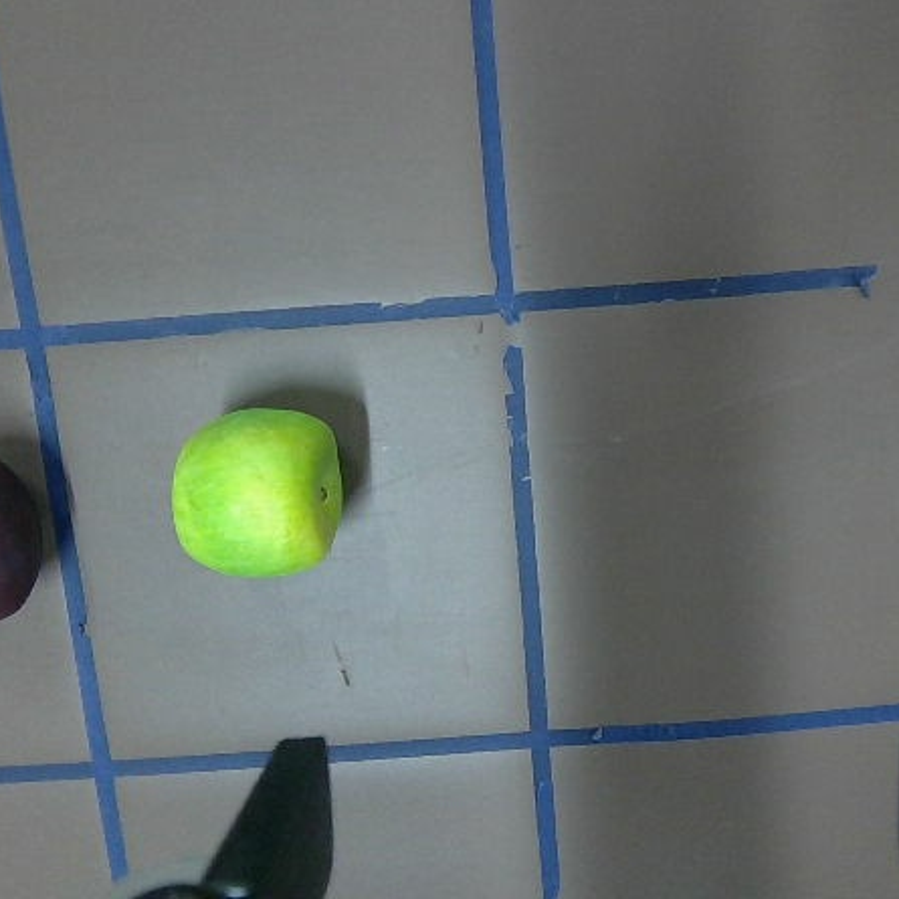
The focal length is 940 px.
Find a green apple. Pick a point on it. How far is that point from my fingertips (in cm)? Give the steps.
Where the fingertips would meet: at (609, 753), depth ≈ 16.0 cm
Green apple: at (255, 475), depth ≈ 41.3 cm
Ahead = object depth - fingertip depth = 41.3 - 16.0 = 25.3 cm
Right of the fingertips ≈ -13.6 cm
Down from the fingertips ≈ -3.2 cm
Total distance = √(ahead² + right² + down²) = √(25.3² + (-13.6)² + (-3.2)²) = 28.9 cm
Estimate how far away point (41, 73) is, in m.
0.446
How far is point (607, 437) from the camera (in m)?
0.481
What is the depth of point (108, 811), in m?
0.518
